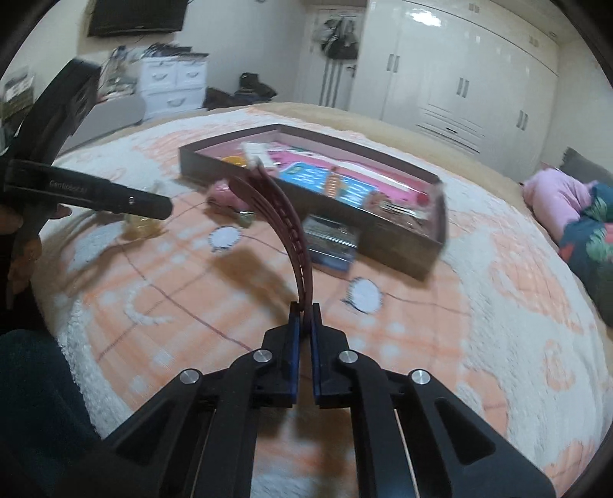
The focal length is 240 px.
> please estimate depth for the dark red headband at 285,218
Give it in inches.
4.3
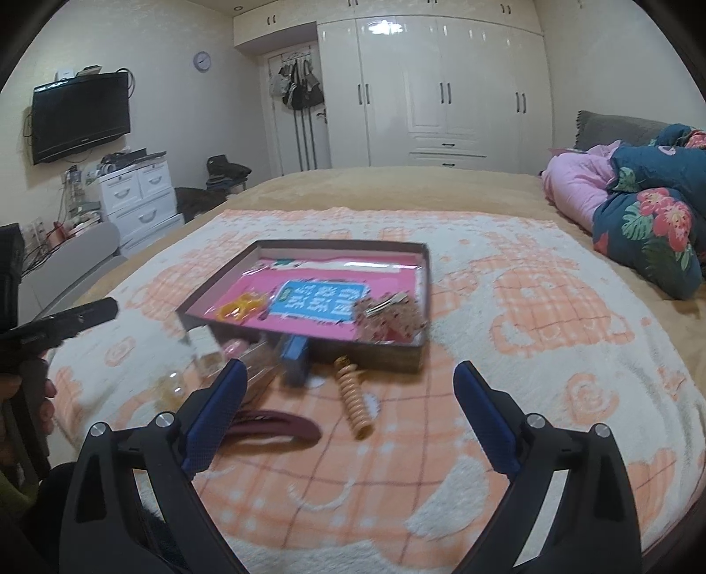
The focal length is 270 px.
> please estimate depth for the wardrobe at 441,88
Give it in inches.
77.5
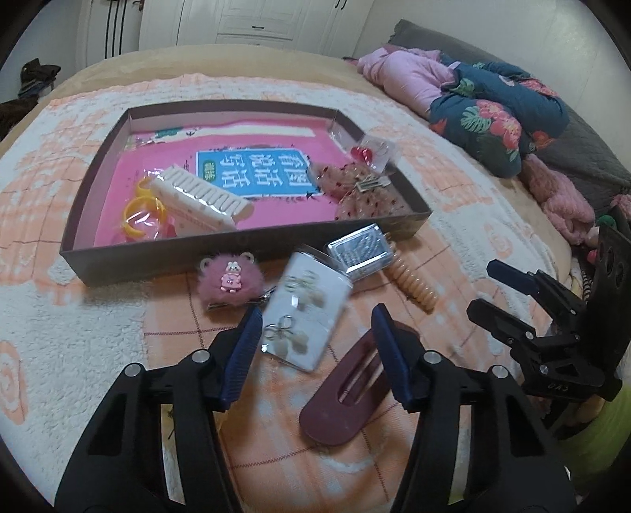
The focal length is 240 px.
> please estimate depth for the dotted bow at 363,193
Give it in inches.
8.7
